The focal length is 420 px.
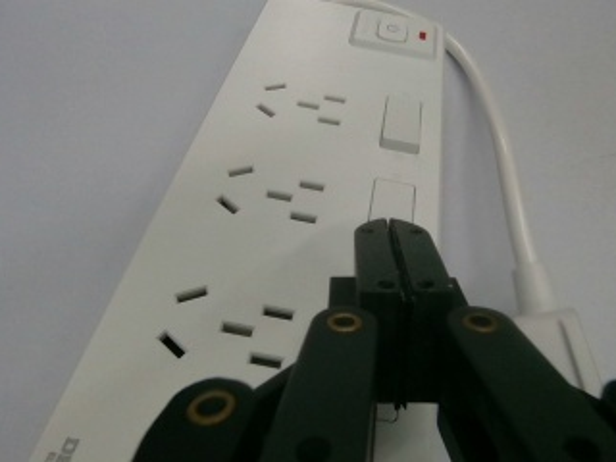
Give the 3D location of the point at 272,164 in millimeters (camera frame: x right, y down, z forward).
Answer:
(-11, -22, 139)

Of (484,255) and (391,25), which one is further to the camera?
(391,25)

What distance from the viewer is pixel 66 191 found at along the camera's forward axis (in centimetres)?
16.2

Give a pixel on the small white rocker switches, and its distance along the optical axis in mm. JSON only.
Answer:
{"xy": [399, 122], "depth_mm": 152}

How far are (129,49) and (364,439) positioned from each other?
219 millimetres

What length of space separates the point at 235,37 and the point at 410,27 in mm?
91

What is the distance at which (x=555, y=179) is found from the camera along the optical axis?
174mm

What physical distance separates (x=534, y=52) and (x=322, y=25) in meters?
0.130

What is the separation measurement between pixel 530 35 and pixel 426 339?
24.0cm

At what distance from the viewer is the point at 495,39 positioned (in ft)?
0.762

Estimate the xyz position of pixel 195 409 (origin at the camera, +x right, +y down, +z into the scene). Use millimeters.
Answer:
(-15, 24, 58)

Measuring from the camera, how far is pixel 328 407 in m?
0.053

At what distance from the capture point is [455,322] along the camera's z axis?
0.068 m

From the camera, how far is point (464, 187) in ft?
0.555

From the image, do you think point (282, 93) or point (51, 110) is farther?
point (51, 110)

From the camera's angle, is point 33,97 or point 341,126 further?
point 33,97

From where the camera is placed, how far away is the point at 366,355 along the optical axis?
0.204 feet

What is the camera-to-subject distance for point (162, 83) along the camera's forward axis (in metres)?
0.198
